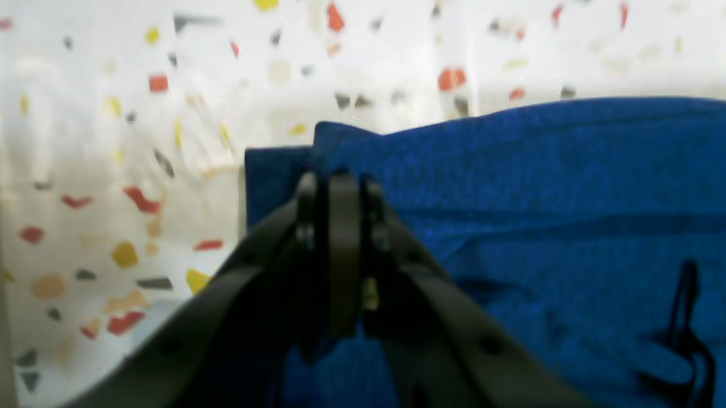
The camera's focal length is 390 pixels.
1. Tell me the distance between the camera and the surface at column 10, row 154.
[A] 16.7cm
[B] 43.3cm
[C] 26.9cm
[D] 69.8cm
A
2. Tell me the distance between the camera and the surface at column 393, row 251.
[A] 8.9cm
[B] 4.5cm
A
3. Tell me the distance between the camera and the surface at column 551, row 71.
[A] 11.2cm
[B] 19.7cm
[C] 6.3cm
B
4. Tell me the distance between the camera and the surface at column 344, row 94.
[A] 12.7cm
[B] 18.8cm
B
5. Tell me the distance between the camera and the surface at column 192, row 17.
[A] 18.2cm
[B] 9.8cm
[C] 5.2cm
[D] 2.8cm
A
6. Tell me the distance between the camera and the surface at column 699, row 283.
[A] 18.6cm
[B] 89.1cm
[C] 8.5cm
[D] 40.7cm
A
